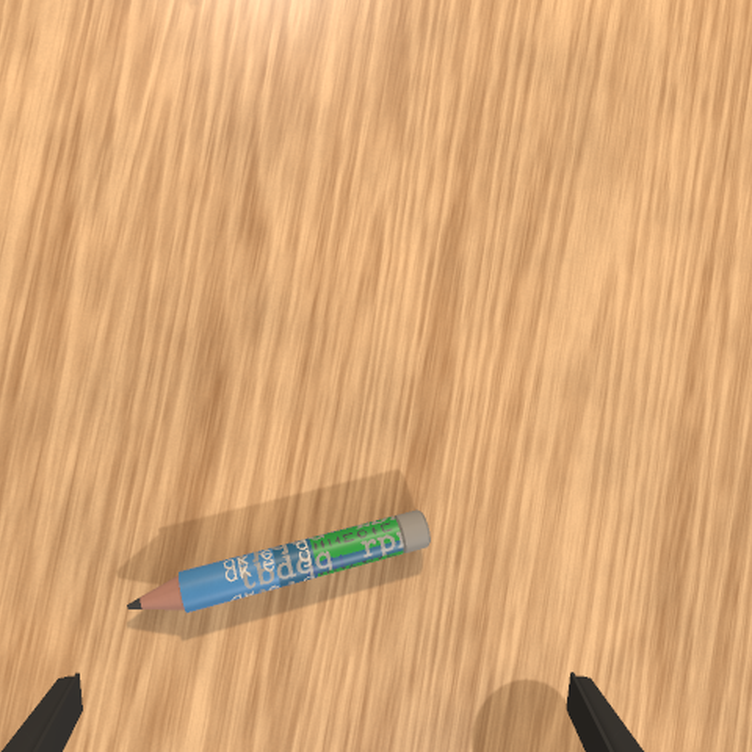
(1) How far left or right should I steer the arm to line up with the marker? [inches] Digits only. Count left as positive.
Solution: +0.6
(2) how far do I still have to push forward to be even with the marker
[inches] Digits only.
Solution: 3.8
